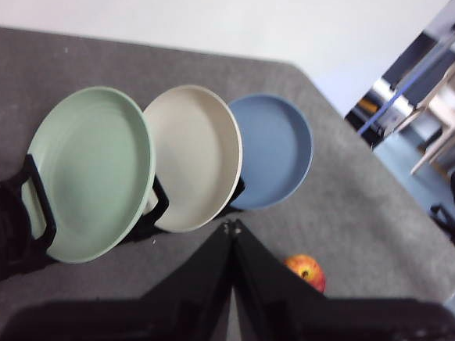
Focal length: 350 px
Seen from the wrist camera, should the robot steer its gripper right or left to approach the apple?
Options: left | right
right
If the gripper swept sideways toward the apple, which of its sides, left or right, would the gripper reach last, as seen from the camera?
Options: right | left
right
